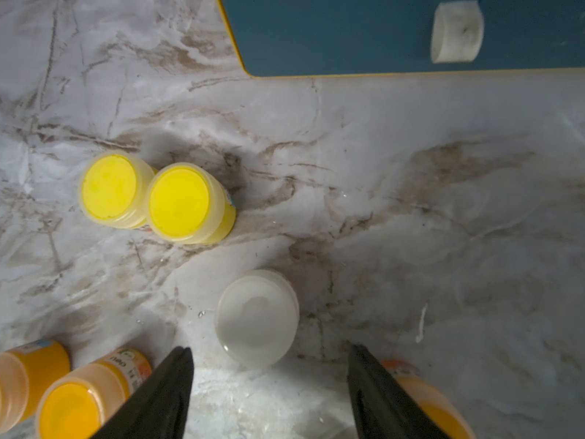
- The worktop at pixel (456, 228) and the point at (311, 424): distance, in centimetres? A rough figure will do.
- ~11 centimetres.
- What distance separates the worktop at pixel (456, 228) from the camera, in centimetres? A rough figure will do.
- ~13 centimetres.
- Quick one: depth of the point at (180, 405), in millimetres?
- ~83 millimetres.
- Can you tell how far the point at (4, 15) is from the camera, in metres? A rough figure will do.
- ~0.16 metres.
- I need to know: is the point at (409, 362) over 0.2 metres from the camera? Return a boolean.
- False
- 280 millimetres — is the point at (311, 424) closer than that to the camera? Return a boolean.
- True
